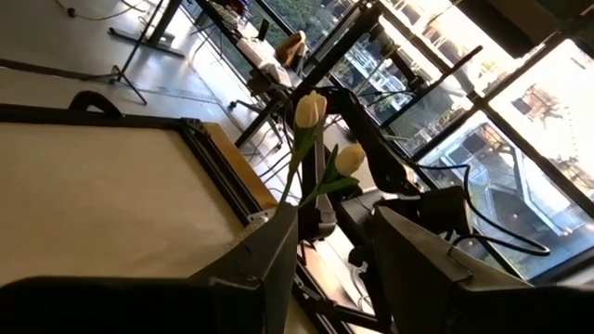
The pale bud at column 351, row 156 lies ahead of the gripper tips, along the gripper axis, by 27.3 centimeters.
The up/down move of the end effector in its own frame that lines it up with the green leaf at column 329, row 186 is 11.0 centimeters down.
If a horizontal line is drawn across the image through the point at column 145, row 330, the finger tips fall above it.
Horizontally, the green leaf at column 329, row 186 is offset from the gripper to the right.
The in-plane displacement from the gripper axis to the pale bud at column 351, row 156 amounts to 5.5 centimeters right and 6.0 centimeters down.
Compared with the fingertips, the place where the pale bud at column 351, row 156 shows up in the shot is higher.
